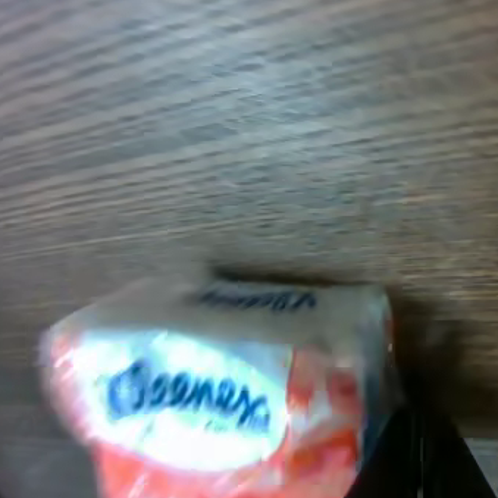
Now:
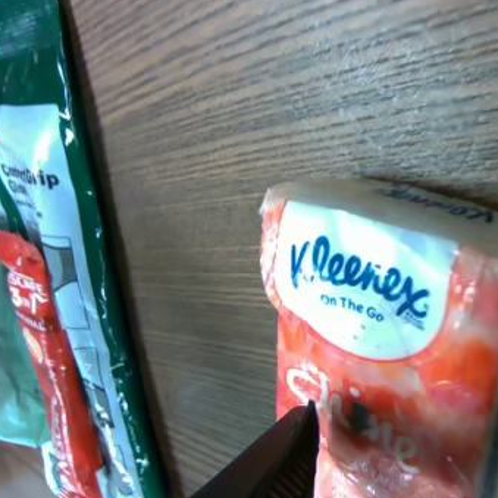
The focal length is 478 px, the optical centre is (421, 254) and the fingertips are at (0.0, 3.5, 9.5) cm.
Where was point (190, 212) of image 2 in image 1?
[11, 264]
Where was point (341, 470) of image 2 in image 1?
out of view
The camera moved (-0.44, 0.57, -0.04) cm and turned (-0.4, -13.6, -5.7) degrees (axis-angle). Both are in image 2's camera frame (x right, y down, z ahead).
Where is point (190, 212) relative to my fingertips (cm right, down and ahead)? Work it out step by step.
Match in image 1: (11, 264)
Lens distortion: small
Corrected for the turn = (11, 264) rotated by (0.4, 13.6, 5.7) degrees = (178, 230)
Shift in y = 230 − 212 = 18 px
Pixels from centre = 230 − 254 = -24 px
Depth = (focal length × move down − pixels from centre × move ahead) / shift = (478 × 0.57 − (-24) × (-0.04)) / 18 = (272.46 − 0.96) / 18 = 271.5 / 18 = 15.1 cm
Right of the camera = (x − centre x) × depth / focal length = (190 − 421) × 15.1 / 478 = -7.3 cm
Down from the camera = (y − centre y) × depth / focal length = (212 − 254) × 15.1 / 478 = -1.3 cm
From the fingertips = (right, down, depth) − fingertips = (-7.3, -1.3, 15.1) − (0.0, 3.5, 9.5) = (-7.3, -4.8, 5.6) cm
Would closing now pinch that exact spot? no
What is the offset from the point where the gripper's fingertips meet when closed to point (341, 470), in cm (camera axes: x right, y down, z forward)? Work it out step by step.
Match in image 1: out of view, so can't triangulate
Depth ≈ 9.8 cm
Right of the camera = (x − centre x) × depth / focal length = (341 − 421) × 9.8 / 478 = -1.6 cm
Down from the camera = (y − centre y) × depth / focal length = (470 − 254) × 9.8 / 478 = 4.4 cm
From the fingertips = (right, down, depth) − fingertips = (-1.6, 4.4, 9.8) − (0.0, 3.5, 9.5) = (-1.6, 0.9, 0.3) cm
Would closing now pinch that exact spot? maybe
